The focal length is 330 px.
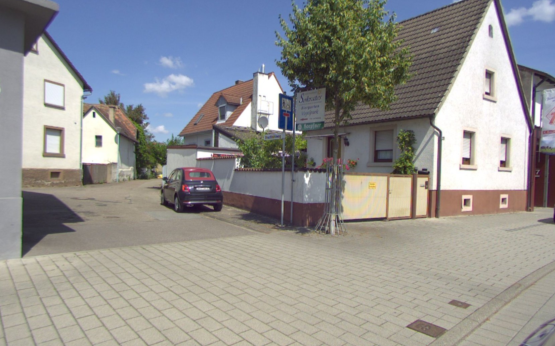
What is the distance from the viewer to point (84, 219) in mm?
8722

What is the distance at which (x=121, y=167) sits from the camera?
102 feet

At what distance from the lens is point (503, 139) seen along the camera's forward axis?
14808 mm

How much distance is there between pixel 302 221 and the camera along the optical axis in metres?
9.07

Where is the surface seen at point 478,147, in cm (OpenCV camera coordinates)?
(794, -96, 1355)

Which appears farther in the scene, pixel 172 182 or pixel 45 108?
pixel 45 108

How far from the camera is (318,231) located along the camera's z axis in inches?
325

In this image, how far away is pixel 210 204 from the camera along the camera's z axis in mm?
11803

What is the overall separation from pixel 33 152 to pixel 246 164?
1389cm

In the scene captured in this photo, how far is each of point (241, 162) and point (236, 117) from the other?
1247 centimetres

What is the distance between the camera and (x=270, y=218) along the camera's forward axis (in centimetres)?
1003

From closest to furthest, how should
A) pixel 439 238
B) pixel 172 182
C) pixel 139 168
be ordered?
1. pixel 439 238
2. pixel 172 182
3. pixel 139 168

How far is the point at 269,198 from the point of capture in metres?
10.5

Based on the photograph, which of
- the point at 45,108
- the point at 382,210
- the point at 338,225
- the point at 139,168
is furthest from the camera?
the point at 139,168

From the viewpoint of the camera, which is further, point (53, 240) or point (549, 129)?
point (549, 129)

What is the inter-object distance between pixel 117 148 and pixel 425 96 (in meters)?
25.7

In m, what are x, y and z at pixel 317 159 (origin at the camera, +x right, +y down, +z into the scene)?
(1.92, -0.62, 16.16)

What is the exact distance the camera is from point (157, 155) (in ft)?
71.4

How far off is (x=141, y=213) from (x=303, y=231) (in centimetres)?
545

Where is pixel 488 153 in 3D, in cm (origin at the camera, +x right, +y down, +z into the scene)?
(867, -76, 1411)

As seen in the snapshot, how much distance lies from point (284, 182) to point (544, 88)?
51.2ft

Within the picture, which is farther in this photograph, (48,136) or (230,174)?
(48,136)

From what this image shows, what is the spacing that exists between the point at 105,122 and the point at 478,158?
28277 mm
